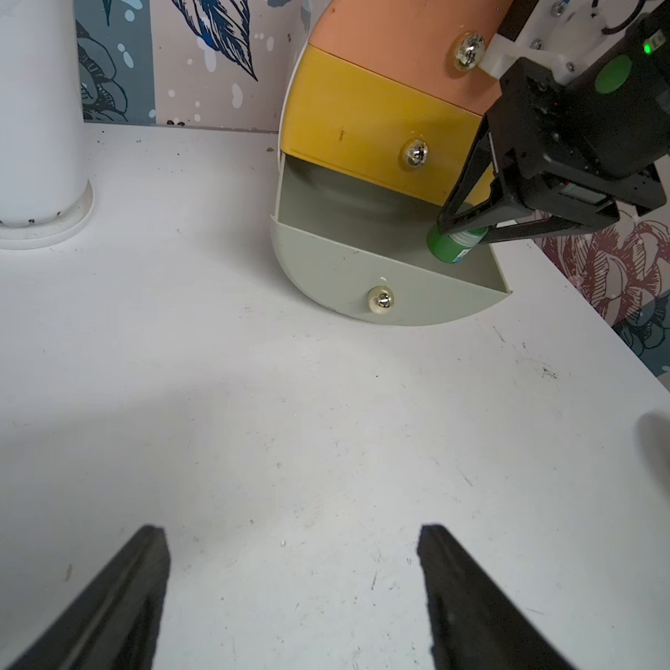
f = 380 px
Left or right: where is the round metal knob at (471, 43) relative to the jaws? right
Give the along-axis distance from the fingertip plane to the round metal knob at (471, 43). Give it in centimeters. 26.5
